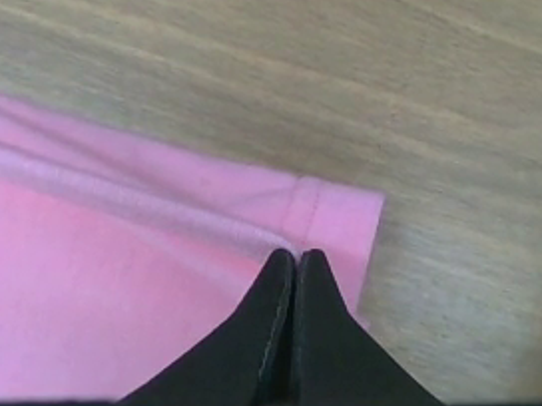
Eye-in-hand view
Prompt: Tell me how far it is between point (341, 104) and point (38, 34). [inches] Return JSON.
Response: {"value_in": 3.5}

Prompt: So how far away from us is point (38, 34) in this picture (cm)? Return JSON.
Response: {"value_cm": 22.7}

